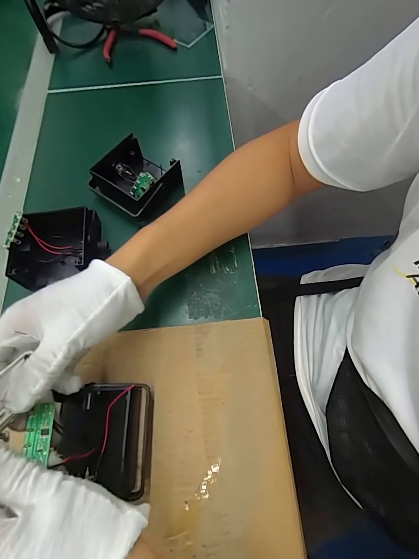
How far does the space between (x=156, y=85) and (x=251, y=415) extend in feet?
1.737

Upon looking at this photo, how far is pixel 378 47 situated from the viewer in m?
0.517

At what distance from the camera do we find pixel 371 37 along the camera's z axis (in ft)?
1.654

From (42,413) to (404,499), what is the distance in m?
0.381

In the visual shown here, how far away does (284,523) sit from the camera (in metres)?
0.253

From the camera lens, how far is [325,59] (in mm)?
525

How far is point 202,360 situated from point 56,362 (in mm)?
143

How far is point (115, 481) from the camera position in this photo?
27.7 centimetres

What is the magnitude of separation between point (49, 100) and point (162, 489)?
598 millimetres

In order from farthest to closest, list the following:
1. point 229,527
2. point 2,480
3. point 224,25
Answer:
point 224,25 → point 229,527 → point 2,480

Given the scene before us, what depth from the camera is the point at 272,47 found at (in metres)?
0.479

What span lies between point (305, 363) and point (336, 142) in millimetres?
315

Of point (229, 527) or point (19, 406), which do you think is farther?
point (229, 527)

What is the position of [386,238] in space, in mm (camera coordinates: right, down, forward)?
(689, -160, 1140)

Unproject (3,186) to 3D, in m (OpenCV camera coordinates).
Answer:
(-0.291, -0.131, 0.415)

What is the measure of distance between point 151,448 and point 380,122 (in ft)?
1.137

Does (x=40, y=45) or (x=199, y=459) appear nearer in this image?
(x=199, y=459)

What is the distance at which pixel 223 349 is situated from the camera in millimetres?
313

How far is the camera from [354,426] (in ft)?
1.192

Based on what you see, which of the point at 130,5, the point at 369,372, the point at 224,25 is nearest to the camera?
the point at 369,372

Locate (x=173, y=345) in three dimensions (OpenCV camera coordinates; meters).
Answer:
(-0.038, 0.070, 0.312)

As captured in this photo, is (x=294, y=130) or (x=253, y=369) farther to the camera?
(x=294, y=130)

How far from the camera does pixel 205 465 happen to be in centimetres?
26.8
